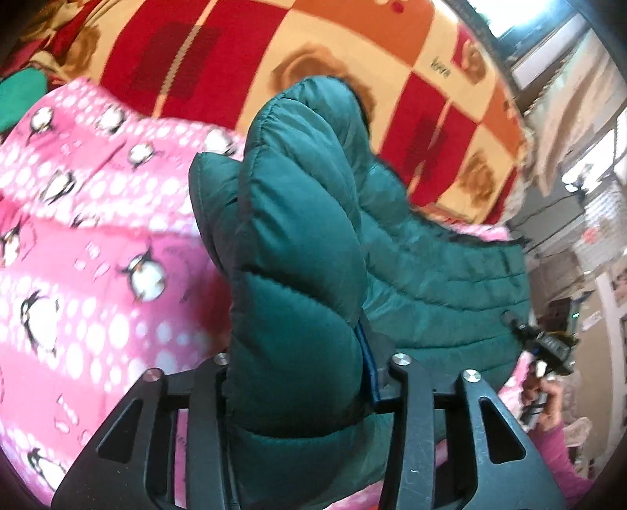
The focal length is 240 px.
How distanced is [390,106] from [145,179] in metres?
0.431

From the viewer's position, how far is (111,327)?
0.130 m

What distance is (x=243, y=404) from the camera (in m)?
0.061

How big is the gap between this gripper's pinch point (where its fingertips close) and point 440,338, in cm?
13.7

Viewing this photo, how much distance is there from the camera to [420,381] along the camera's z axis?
0.208 ft

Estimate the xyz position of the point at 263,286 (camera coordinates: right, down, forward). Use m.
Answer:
(-0.013, 0.008, 0.065)

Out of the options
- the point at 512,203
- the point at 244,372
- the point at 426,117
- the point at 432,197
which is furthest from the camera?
the point at 512,203

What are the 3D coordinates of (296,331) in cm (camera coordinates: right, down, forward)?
(-0.4, 2.0, 6.4)

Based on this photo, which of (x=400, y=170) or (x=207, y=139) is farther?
(x=400, y=170)

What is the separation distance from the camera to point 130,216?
175 mm

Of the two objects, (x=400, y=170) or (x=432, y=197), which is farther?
(x=432, y=197)

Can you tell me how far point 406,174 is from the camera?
1.555ft

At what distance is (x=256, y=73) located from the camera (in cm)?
29.3

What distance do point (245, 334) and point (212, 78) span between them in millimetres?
389

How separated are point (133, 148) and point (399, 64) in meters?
0.472

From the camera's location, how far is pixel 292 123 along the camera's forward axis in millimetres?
90

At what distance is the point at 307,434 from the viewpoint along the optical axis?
6.5 cm

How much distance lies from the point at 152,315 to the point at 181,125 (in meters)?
0.260

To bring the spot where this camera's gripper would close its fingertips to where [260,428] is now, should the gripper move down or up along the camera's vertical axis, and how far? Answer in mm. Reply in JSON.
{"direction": "down", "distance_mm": 19}

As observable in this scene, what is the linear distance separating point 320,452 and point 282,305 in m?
0.054

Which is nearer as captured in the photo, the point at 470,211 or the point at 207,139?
the point at 207,139

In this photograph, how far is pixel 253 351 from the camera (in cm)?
6.3

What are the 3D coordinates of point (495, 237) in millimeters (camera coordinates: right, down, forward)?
(558, -60, 575)

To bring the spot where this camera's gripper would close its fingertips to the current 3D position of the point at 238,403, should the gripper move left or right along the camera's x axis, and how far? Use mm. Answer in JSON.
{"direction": "left", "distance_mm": 22}

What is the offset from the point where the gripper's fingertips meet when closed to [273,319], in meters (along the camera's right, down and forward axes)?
(-0.010, -0.018, -0.067)

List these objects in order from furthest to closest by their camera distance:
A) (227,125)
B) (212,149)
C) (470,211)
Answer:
(470,211) > (227,125) > (212,149)
